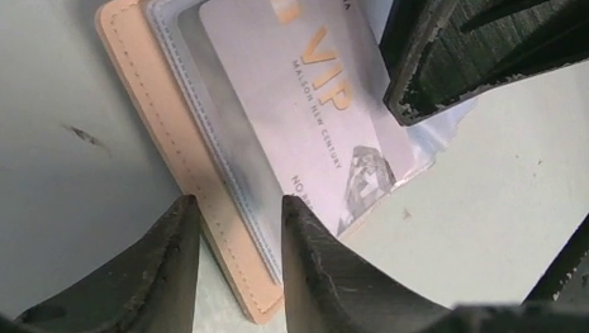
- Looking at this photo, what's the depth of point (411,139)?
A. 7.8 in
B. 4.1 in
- A. 7.8 in
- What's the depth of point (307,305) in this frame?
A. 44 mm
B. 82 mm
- B. 82 mm
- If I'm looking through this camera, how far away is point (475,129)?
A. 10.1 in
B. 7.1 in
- A. 10.1 in
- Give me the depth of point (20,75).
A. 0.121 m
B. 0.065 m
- A. 0.121 m
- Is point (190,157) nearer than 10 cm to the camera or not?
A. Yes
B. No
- B. No
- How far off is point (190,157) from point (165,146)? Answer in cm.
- 0.8 cm
